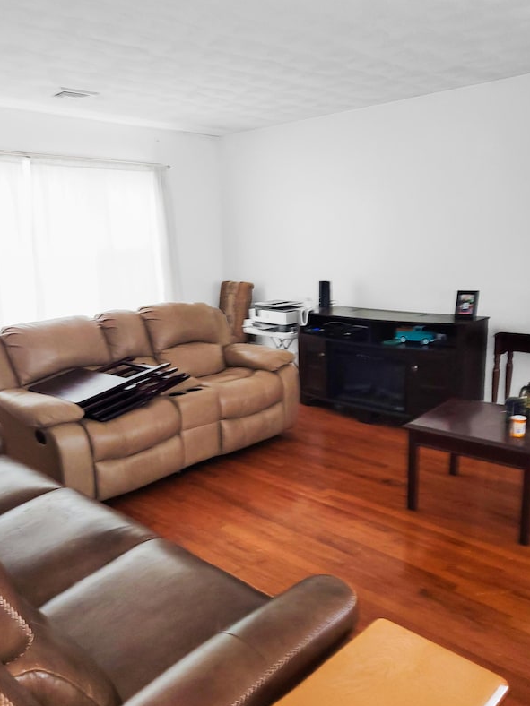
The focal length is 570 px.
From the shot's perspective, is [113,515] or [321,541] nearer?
[113,515]

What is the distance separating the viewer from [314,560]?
8.09 feet

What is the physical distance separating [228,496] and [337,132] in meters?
3.04

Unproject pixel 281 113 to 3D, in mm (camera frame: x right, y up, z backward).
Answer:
(125, 1860, -4472)

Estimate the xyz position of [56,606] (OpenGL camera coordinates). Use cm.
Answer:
(-57, -69, -156)

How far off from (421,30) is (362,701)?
276cm

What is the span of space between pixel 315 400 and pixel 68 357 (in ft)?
6.74

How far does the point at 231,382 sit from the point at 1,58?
7.05ft

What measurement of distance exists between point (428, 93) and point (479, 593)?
329 cm

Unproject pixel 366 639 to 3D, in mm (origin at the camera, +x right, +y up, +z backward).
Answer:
(227, -641, -1276)

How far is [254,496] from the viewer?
10.2ft

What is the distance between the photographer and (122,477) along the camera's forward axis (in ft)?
9.88

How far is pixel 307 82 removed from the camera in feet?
11.7

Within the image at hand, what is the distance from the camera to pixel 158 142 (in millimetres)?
4998

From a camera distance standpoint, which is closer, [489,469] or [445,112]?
[489,469]

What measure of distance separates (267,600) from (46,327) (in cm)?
247

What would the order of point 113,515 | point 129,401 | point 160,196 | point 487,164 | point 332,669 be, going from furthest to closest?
point 160,196 > point 487,164 > point 129,401 > point 113,515 > point 332,669

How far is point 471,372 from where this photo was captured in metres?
3.88

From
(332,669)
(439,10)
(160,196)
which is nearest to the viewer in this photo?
(332,669)

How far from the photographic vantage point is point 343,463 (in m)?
3.50

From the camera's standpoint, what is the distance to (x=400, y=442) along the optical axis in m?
3.82

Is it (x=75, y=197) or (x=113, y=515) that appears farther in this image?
(x=75, y=197)

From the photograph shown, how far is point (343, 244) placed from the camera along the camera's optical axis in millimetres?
4743
